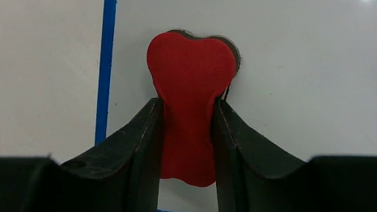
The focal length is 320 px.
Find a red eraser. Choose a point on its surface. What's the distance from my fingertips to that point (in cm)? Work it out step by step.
Where the fingertips would meet: pixel (182, 101), depth ≈ 14.9 cm
Red eraser: pixel (190, 70), depth ≈ 13.2 cm
Forward = object depth − fingertip depth = 13.2 − 14.9 = -1.7 cm
Right of the fingertips ≈ 0.4 cm
Down from the fingertips ≈ -1.5 cm
Total distance = √(forward² + right² + down²) = √((-1.7)² + 0.4² + (-1.5)²) = 2.3 cm
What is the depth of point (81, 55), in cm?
24.0
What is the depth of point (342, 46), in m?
0.15
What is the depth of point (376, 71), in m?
0.15
